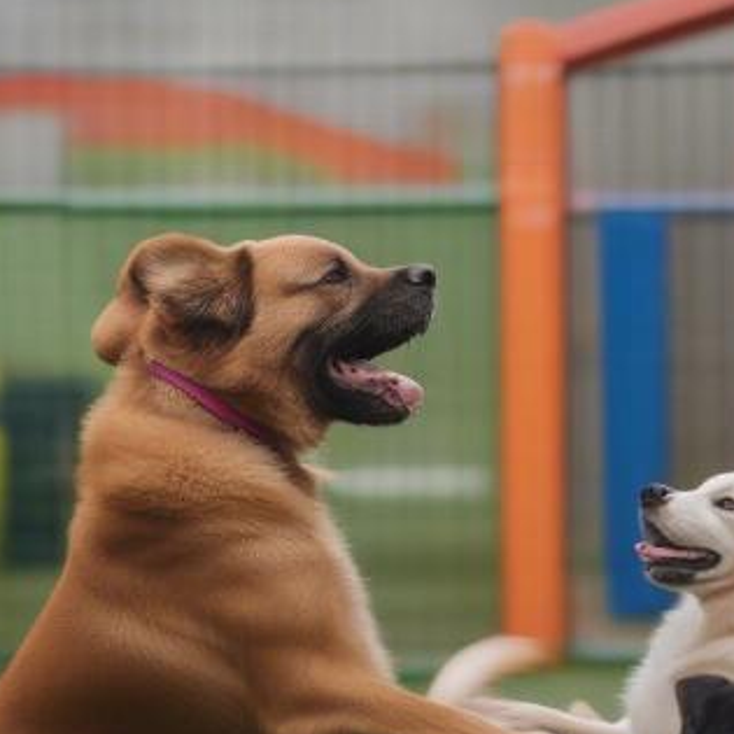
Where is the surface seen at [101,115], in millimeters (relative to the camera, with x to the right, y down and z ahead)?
(-1257, -1190, 9843)

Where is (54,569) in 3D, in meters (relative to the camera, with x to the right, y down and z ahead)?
(-1.09, 0.71, 7.13)

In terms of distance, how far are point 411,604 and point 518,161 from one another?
160 centimetres

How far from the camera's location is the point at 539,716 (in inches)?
128

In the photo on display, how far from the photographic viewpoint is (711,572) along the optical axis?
301 cm

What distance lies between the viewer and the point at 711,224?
23.3 ft

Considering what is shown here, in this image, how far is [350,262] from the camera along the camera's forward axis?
334 cm

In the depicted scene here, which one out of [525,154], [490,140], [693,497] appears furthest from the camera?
[490,140]

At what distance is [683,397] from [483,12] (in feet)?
22.2

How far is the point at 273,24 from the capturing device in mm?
12282

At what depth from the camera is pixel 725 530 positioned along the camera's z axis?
119 inches

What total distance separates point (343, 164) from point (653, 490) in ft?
21.9

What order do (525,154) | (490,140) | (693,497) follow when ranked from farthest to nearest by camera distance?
(490,140)
(525,154)
(693,497)

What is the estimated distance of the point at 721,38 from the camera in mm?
12334

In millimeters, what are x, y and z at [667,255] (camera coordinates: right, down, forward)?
(1054, -393, 7119)

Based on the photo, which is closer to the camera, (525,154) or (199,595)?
(199,595)

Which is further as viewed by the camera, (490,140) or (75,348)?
(490,140)

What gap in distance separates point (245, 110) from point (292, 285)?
20.7 ft

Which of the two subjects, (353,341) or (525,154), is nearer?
(353,341)

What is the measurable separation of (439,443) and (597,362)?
2.23 feet

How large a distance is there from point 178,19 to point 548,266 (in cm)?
638

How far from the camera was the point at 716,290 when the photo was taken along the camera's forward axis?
24.0ft

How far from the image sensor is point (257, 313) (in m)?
3.30
